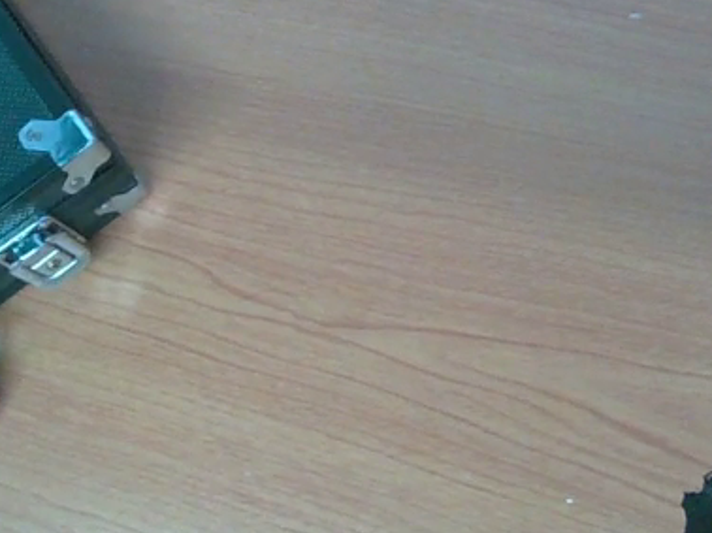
Before I do anything, I need to know how wide the silver latch at (44, 253) is. Answer in centimetres. Format: JSON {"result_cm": 2.7}
